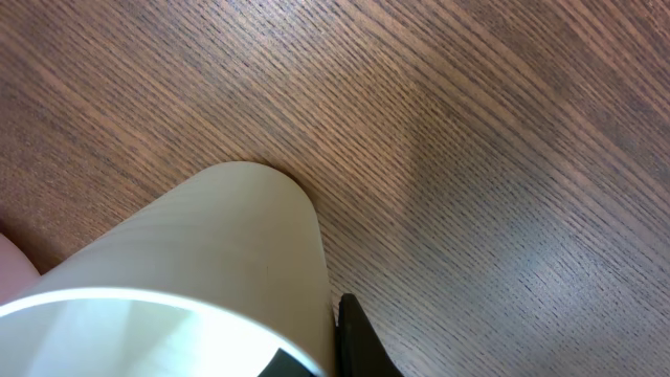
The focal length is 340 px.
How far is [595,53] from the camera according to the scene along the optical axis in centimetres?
11.1

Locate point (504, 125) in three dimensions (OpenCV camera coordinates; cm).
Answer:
(6.1, -2.3, 12.2)

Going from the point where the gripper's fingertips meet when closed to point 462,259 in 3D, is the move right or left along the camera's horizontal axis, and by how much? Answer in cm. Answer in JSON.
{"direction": "right", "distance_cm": 5.5}

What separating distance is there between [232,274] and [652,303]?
0.580 ft

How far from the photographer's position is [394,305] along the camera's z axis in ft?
0.512

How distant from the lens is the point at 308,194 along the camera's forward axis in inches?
5.46

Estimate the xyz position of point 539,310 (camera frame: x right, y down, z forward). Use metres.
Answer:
(0.091, 0.054, 0.150)

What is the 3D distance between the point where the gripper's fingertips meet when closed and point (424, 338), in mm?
88

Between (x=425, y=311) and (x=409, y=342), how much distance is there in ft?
0.067

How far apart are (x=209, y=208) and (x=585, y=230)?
14.1 centimetres

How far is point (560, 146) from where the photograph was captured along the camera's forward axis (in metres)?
0.123

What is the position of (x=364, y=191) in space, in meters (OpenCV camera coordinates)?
(0.012, 0.001, 0.136)

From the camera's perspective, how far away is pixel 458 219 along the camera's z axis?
137mm

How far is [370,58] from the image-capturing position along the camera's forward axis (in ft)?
0.386

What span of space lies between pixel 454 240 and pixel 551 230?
3.8 centimetres

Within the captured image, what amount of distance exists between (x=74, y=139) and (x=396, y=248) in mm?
141

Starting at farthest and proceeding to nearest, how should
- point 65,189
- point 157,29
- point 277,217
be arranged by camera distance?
point 65,189 > point 157,29 > point 277,217

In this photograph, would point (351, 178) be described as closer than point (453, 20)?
No

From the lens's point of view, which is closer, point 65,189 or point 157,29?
point 157,29

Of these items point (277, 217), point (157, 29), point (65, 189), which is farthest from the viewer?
point (65, 189)

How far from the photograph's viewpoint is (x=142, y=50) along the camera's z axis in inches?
4.85

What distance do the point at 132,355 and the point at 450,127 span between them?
12.9 centimetres

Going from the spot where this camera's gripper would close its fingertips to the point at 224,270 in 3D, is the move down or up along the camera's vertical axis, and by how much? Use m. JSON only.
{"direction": "up", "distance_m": 0.018}

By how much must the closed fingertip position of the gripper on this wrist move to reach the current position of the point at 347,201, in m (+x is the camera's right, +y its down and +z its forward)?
(0.006, -0.029, 0.043)

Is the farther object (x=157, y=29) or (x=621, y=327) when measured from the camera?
(x=621, y=327)

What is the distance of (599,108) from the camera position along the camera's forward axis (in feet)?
0.384

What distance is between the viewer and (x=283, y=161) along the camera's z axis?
0.442ft
